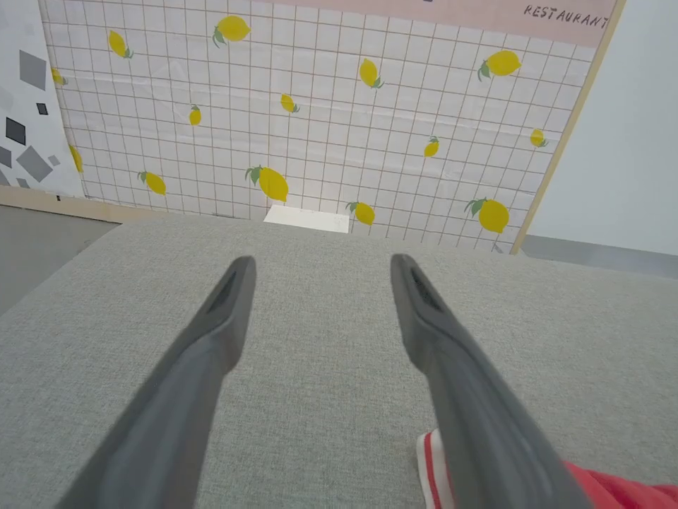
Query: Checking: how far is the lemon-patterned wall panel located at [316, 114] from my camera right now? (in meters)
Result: It's about 0.818 meters away.
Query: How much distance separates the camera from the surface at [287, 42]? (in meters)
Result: 0.735 meters, roughly.
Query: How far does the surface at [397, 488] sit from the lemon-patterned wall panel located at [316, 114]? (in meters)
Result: Estimated: 0.787 meters.
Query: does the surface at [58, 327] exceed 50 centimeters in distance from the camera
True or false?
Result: False
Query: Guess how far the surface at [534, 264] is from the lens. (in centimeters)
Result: The surface at [534, 264] sits about 43.3 centimeters away.
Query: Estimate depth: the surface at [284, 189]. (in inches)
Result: 36.4 inches, roughly.
